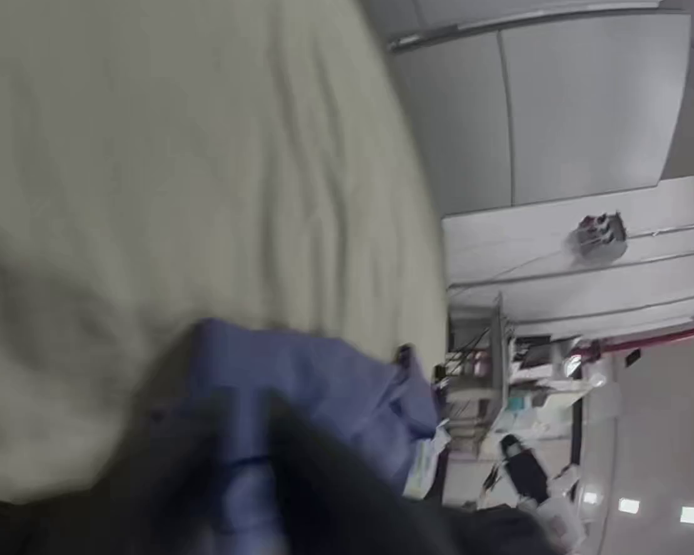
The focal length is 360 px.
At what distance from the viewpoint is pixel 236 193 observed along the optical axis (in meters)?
0.191

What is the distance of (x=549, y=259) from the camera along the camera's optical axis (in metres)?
2.522

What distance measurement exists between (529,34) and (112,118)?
1.668 m

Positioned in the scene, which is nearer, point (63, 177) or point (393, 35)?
point (63, 177)

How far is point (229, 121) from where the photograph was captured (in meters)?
0.185

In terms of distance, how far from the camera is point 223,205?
0.179m

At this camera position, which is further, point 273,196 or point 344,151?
point 344,151

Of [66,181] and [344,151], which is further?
[344,151]

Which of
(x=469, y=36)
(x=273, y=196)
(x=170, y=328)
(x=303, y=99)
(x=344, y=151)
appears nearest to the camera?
(x=170, y=328)

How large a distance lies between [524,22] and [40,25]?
5.485 ft

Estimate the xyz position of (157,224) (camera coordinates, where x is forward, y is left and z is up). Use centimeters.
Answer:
(13.4, 7.9, 2.2)

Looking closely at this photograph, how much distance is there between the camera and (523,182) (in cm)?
194.1

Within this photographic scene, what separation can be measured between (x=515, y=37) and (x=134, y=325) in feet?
5.521

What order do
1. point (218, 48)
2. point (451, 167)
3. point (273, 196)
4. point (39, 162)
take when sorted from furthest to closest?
point (451, 167) → point (273, 196) → point (218, 48) → point (39, 162)

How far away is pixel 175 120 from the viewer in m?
0.142

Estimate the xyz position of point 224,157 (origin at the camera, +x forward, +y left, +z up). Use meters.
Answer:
(0.180, 0.066, 0.067)

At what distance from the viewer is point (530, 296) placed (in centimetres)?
256.2

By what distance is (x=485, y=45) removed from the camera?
49.10 inches

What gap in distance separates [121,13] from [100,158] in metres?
0.074

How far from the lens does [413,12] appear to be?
1166 mm

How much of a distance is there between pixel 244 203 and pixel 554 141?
198.6 cm

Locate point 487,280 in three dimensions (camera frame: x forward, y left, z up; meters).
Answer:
(2.673, -1.091, -0.038)

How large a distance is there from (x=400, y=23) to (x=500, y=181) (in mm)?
1095
